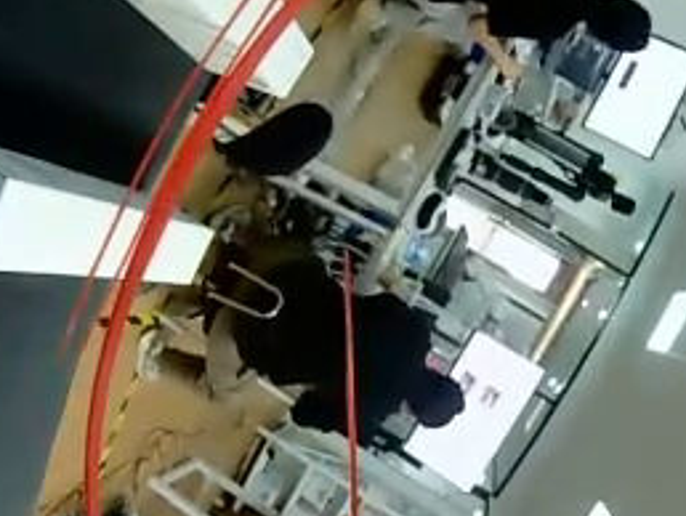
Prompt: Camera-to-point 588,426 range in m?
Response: 4.83

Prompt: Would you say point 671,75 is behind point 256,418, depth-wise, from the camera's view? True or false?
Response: False

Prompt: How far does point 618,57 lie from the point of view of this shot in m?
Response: 2.28

